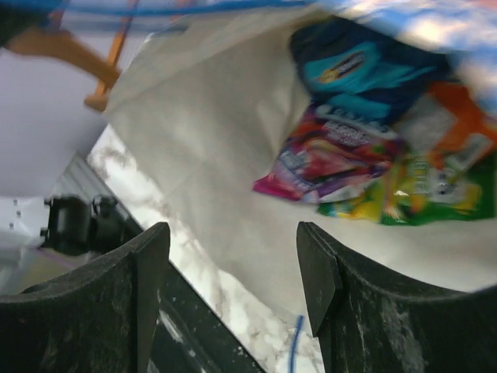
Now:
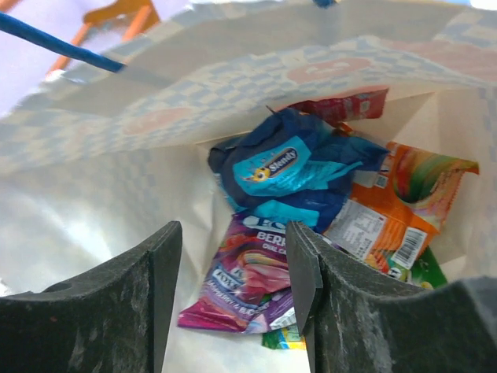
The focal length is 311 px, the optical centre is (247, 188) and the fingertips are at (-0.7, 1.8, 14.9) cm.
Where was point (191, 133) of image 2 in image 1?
[269, 24]
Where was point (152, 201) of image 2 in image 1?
[236, 94]
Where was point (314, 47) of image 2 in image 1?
out of view
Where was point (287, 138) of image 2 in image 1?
[353, 45]
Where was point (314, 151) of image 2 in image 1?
[385, 53]
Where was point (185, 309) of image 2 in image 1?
[260, 179]
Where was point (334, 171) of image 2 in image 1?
[403, 72]
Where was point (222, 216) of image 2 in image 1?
[300, 101]
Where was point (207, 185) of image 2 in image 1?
[287, 71]
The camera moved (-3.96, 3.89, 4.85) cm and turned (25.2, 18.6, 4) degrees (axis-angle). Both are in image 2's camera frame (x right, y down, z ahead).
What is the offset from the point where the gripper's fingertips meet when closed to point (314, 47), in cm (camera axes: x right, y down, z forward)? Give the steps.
Same point in image 1: out of view, so can't triangulate
Estimated depth ≈ 14.6 cm
Right of the camera = (x - centre x) · depth / focal length = (314 - 247) · 14.6 / 311 = 3.1 cm
Down from the camera = (y - centre y) · depth / focal length = (47 - 188) · 14.6 / 311 = -6.6 cm
Offset = (right, down, depth) - fingertips = (3.1, -6.6, 14.6) - (-0.7, 1.8, 14.9) = (3.8, -8.4, -0.3) cm
Between the fingers? no
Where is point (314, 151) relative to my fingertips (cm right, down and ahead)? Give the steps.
Same point in image 1: (385, 53)
Lens distortion: small
Corrected for the turn = (385, 53) rotated by (-25.2, -18.6, -4) degrees = (265, 198)
Shift in x = 265 - 314 = -49 px
Pixels from centre = 265 - 247 = 18 px
Depth = (focal length · move right - pixels from centre · move ahead) / shift = (311 · (-3.96) - 18 · 4.85) / (-49) = (-1231.56 - 87.3) / (-49) = -1318.86 / (-49) = 26.9 cm
Right of the camera = (x - centre x) · depth / focal length = (314 - 247) · 26.9 / 311 = 5.8 cm
Down from the camera = (y - centre y) · depth / focal length = (151 - 188) · 26.9 / 311 = -3.2 cm
Offset = (right, down, depth) - fingertips = (5.8, -3.2, 26.9) - (-0.7, 1.8, 14.9) = (6.5, -5.0, 12.0) cm
Between the fingers? no
